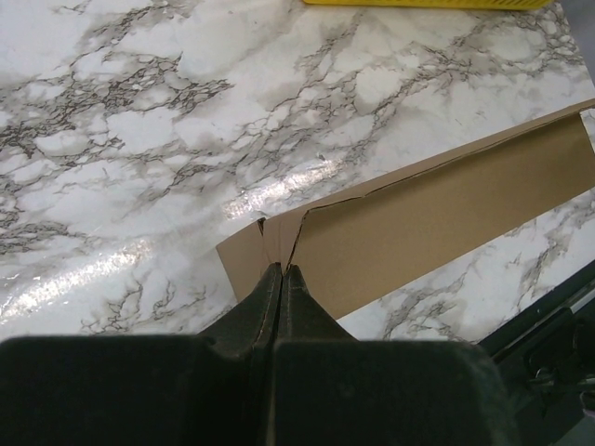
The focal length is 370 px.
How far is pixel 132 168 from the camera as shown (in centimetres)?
33.2

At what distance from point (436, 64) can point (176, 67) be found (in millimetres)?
322

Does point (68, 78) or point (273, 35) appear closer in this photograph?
point (68, 78)

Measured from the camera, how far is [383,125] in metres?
0.428

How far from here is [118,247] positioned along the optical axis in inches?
12.64

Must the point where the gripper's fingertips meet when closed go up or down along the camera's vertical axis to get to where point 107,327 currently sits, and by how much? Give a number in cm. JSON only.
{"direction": "down", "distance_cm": 6.7}

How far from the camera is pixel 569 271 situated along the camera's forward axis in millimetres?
501

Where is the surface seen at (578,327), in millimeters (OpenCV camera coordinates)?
(369, 132, 476)

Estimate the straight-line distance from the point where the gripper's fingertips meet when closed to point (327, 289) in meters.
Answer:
0.045

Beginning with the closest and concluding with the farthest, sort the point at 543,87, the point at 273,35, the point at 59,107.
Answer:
the point at 59,107 < the point at 273,35 < the point at 543,87

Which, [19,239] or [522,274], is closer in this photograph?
[19,239]

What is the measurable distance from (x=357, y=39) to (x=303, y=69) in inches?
3.36

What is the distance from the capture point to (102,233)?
318 mm

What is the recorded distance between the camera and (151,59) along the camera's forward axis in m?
0.350

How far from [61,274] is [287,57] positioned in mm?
309

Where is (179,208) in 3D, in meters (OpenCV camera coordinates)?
(-0.113, -0.018, 0.342)

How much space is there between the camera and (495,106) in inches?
19.38

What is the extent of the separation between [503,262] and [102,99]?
489mm

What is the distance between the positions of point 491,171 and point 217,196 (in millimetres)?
238

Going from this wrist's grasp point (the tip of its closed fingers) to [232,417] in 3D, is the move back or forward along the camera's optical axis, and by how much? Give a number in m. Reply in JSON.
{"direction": "back", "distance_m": 0.094}

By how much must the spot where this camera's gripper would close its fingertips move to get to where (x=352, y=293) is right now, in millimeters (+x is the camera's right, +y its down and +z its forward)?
(34, 16, 43)

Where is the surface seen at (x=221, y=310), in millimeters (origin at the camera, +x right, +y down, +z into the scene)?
(-74, 79, 343)

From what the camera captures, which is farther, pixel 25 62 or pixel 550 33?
pixel 550 33

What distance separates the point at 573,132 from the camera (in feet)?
0.859

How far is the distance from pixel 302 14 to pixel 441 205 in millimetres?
311

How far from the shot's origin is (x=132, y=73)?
342 mm

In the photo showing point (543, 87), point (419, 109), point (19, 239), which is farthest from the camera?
point (543, 87)
